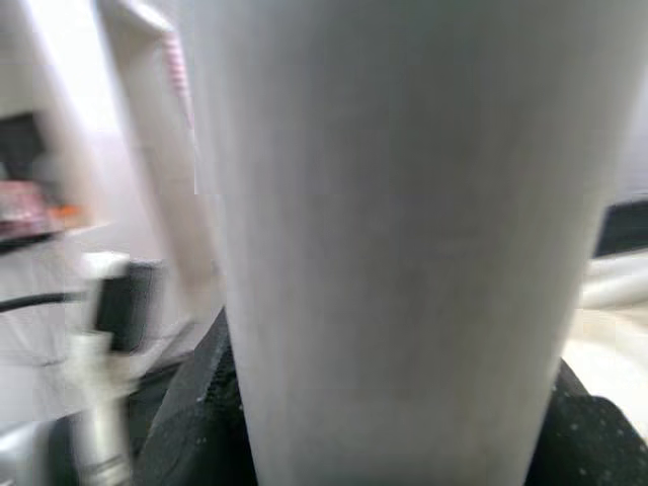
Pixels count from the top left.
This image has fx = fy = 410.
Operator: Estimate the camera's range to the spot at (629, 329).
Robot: 13.8 in
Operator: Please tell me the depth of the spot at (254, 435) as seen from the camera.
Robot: 2.5 in
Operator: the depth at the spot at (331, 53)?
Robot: 1.7 in
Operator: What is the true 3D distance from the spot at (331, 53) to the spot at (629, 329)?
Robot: 16.4 in
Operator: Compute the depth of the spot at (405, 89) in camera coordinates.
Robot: 1.7 in
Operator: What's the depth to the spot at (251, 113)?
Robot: 1.9 in
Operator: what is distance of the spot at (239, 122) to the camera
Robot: 1.9 in
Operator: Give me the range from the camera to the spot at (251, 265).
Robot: 2.2 in
